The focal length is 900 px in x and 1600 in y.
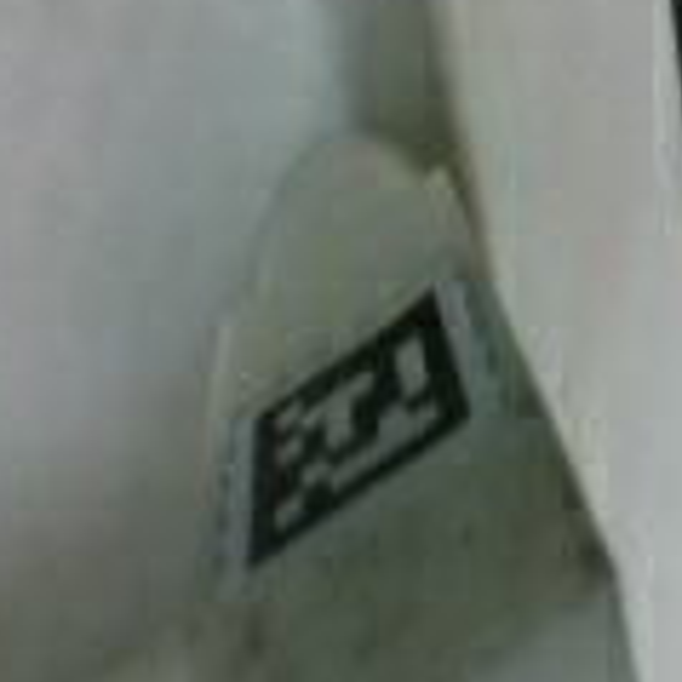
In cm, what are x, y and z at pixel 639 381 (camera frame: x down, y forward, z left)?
(0.3, 12.3, -4.1)

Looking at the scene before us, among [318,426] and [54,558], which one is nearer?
[318,426]

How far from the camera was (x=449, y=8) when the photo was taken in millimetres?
112

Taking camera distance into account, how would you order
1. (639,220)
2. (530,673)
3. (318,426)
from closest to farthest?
(530,673), (318,426), (639,220)

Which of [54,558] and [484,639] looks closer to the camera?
[484,639]

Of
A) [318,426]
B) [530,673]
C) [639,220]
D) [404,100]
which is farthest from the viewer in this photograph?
[404,100]

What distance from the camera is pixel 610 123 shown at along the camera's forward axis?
11.6 cm

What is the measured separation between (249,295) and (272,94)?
0.061ft

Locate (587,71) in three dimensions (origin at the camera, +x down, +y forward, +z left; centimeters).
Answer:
(-1.9, 11.4, -3.2)

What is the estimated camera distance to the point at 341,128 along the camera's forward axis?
5.53 inches

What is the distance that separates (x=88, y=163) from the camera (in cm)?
14.0

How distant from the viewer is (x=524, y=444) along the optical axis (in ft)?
0.245

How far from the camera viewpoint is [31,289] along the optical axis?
0.143 meters

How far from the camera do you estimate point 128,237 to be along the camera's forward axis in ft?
0.466

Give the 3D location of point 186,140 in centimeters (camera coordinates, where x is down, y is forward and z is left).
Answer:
(-1.7, 14.0, 2.4)

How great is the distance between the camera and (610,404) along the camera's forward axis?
0.123 metres

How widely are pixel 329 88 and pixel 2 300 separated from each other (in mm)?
54

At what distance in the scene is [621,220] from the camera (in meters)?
0.118

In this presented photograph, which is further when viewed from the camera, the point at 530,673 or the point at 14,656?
the point at 14,656

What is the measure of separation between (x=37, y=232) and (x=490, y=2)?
73mm

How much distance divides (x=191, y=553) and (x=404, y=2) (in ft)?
0.203

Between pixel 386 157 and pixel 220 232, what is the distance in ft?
0.090
